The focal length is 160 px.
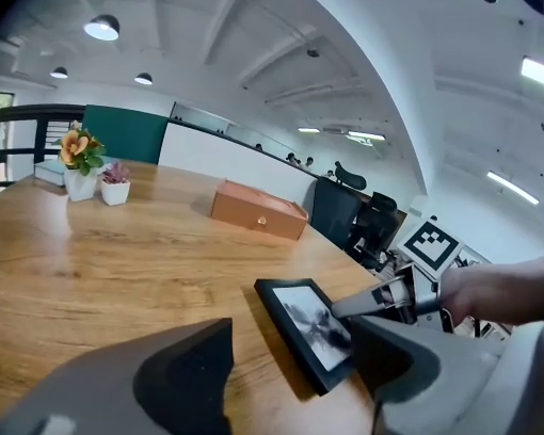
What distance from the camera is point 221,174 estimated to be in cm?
86.8

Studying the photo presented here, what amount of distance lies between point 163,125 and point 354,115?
4569mm

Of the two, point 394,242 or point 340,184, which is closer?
point 340,184

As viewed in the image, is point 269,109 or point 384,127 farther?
point 269,109

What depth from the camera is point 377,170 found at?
415.7 centimetres

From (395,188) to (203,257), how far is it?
16.543 feet

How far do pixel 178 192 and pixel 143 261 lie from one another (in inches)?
12.82

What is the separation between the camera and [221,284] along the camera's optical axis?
20.4 centimetres

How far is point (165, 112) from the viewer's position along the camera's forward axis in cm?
449.1

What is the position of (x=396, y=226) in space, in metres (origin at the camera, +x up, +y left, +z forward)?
(-0.058, -1.202, 1.298)

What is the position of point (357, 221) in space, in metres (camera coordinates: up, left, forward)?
(-0.025, -0.971, 1.674)

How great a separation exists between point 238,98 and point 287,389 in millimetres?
6341

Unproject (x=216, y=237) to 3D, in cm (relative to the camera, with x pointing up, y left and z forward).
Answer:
(-3.7, 11.1, 31.4)

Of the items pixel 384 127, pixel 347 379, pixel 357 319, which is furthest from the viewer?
pixel 384 127

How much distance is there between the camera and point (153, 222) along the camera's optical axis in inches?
10.89

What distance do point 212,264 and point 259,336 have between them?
0.129 meters

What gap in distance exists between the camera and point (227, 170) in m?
0.875

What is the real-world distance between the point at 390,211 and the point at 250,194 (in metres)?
1.479

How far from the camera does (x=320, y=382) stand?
10.0cm

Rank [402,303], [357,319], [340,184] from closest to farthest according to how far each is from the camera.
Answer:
[357,319] → [402,303] → [340,184]

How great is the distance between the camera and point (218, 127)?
547.9cm

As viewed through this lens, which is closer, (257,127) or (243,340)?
(243,340)

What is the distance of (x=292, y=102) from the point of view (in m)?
4.545
